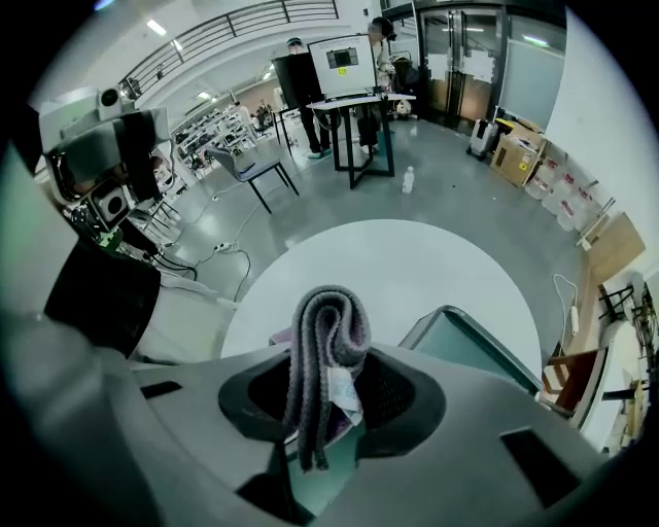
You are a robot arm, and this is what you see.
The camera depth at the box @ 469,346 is 9.8 cm.
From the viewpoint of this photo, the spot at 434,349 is 10.6 cm away.
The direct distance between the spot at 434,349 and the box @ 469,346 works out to 3.3 cm.
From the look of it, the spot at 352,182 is 132.0 cm from the camera.
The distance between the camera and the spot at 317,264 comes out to 25.8 cm.
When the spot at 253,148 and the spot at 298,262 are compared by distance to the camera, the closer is the spot at 298,262.
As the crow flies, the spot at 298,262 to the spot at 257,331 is 13.0 cm.
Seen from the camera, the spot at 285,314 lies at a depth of 22.4 cm.
